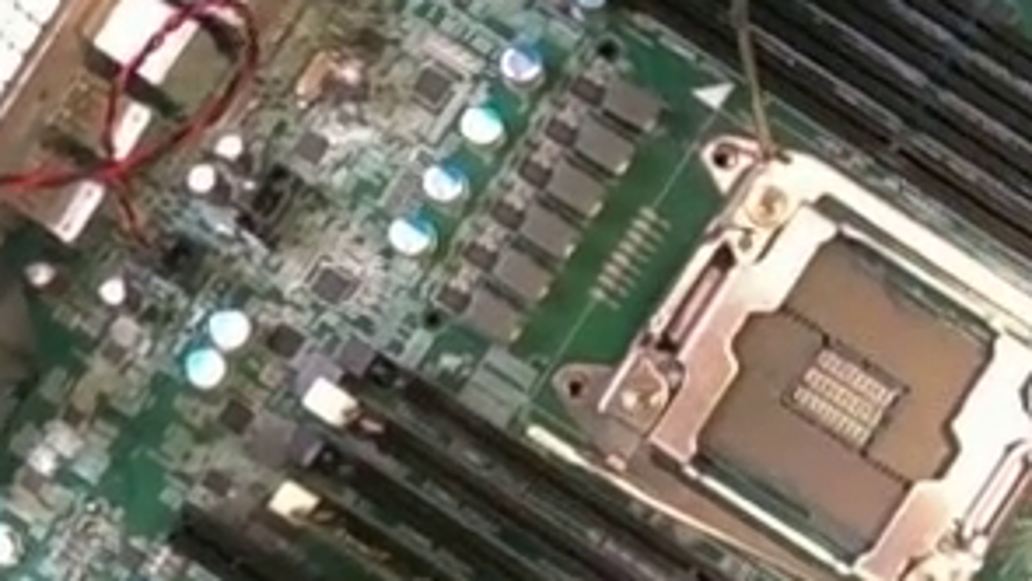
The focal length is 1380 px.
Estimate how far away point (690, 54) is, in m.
0.28
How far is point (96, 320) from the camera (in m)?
0.29
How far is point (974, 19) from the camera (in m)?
0.28
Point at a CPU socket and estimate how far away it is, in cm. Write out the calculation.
Position in the image: (844, 397)
Edges: (670, 297), (1026, 493)
Size in the image = sqrt((1026 - 670)**2 + (493 - 297)**2) = 406 px
True size ~ 8.2 cm
Distance from the camera = focal length * true size / size in the image = 1380 * 8.2 / 406 = 27.9 cm
